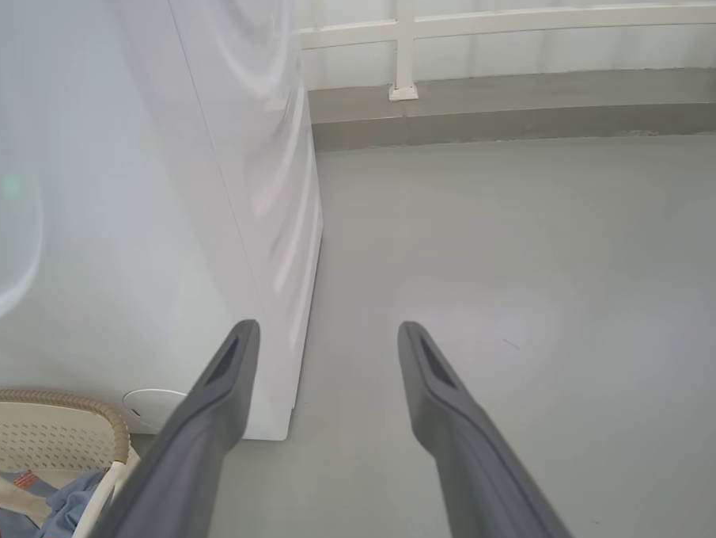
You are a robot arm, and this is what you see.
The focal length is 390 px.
farther from camera: point [144, 39] or point [287, 273]?
=> point [287, 273]
Give me the depth of point [65, 13].
=> 0.158 m from the camera.
Determine whether point [9, 85] is located at a distance greater than 0.3 m from the camera. Answer yes or no.
=> No
Depth of point [599, 8] from the viewer?
=> About 0.965 m from the camera.
Is the gap between the camera and point [406, 230] smaller than 1.3 m? Answer yes or no.
=> Yes
